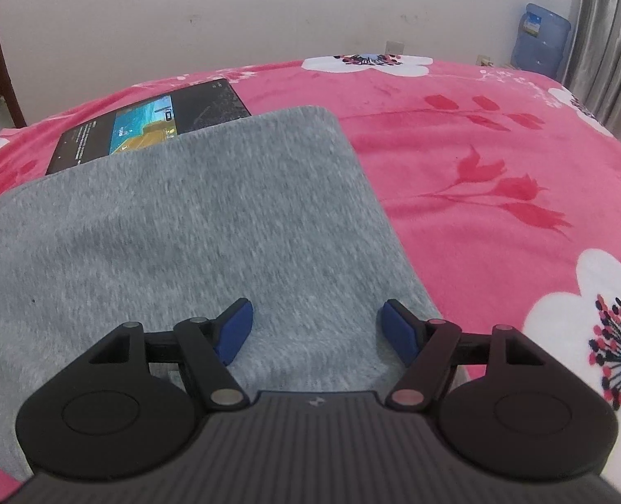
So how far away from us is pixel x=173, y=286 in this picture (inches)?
About 6 inches from the camera.

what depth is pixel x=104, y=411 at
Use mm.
The depth is 47 millimetres.

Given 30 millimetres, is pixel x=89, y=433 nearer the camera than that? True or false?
False

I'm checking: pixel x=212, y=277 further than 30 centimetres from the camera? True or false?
False

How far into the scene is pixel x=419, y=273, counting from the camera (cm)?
It's roughly 17 centimetres from the lens.

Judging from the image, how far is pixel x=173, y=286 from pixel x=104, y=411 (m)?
approx 0.10 metres

